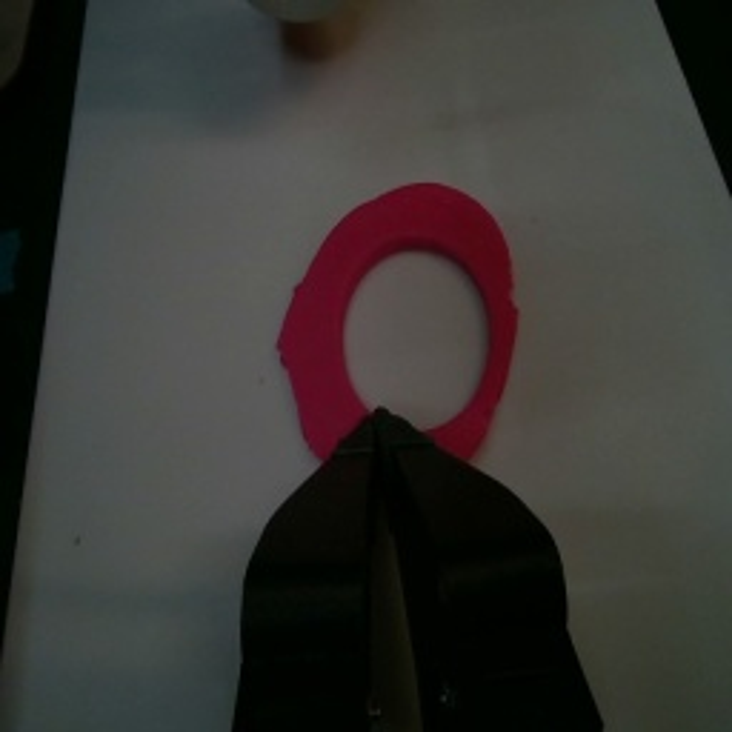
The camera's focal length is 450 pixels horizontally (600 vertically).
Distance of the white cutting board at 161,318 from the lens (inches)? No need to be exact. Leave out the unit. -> 6
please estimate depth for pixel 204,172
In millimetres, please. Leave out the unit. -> 179
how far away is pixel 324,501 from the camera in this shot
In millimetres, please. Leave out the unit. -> 92
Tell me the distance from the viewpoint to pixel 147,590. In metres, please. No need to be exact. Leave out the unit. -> 0.14
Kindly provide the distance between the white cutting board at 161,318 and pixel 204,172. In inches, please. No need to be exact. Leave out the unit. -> 2
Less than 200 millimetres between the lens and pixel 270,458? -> yes
